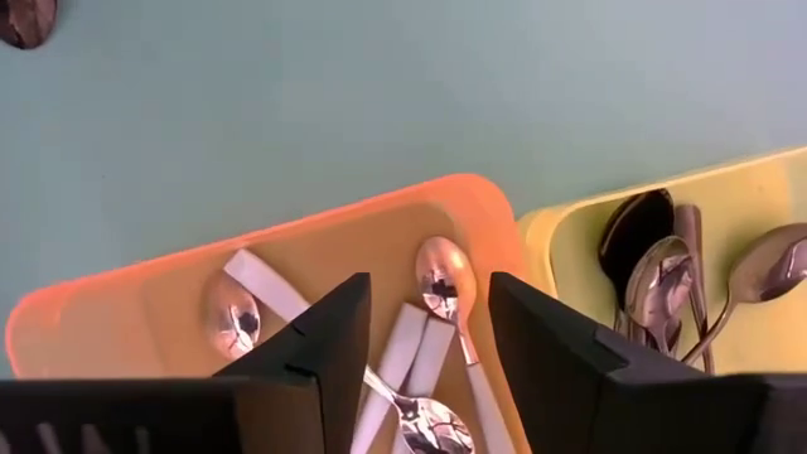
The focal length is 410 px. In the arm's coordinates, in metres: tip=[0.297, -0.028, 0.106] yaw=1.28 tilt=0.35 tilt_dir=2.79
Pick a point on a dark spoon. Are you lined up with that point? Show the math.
Dark spoon: pixel (23, 38)
Spot straight below the gripper: (416, 259)
Gap right in the picture: about -0.190 m
Gap up in the picture: about 0.108 m
Picture right, in the arm's axes = (cos(yaw), sin(yaw)) = (cos(1.28), sin(1.28)) = (0.287, 0.958)
Picture up, in the arm's axes = (-sin(yaw), cos(yaw)) = (-0.958, 0.287)
Move = gap right * picture right + gap up * picture up = -0.190 * (0.287, 0.958) + 0.108 * (-0.958, 0.287) = (-0.158, -0.151) m
Goal = tip + move = (0.297, -0.028) + (-0.158, -0.151) = (0.139, -0.179) m
Distance to move = sqrt((-0.158)^2 + (-0.151)^2) = 0.219 m
Lined up (within 0.02 m)? 0.219 >= 0.02, so no
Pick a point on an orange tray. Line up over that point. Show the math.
Orange tray: pixel (107, 325)
Spot straight below the gripper: (416, 259)
Gap right in the picture: about -0.159 m
Gap up in the picture: about -0.033 m
Picture right, in the arm's axes = (cos(yaw), sin(yaw)) = (cos(1.28), sin(1.28)) = (0.287, 0.958)
Picture up, in the arm's axes = (-sin(yaw), cos(yaw)) = (-0.958, 0.287)
Move = gap right * picture right + gap up * picture up = -0.159 * (0.287, 0.958) + (-0.033) * (-0.958, 0.287) = (-0.014, -0.162) m
Goal = tip + move = (0.297, -0.028) + (-0.014, -0.162) = (0.283, -0.190) m
Distance to move = sqrt((-0.014)^2 + (-0.162)^2) = 0.163 m
Lined up before moving (within 0.02 m)? 0.163 >= 0.02, so no
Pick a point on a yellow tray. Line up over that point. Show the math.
Yellow tray: pixel (749, 193)
Spot straight below the gripper: (416, 259)
Gap right in the picture: about 0.190 m
Gap up in the picture: about 0.037 m
Picture right, in the arm's axes = (cos(yaw), sin(yaw)) = (cos(1.28), sin(1.28)) = (0.287, 0.958)
Picture up, in the arm's axes = (-sin(yaw), cos(yaw)) = (-0.958, 0.287)
Move = gap right * picture right + gap up * picture up = 0.190 * (0.287, 0.958) + 0.037 * (-0.958, 0.287) = (0.019, 0.193) m
Goal = tip + move = (0.297, -0.028) + (0.019, 0.193) = (0.316, 0.165) m
Distance to move = sqrt(0.019^2 + 0.193^2) = 0.194 m
Lined up before moving (within 0.02 m)? 0.194 >= 0.02, so no
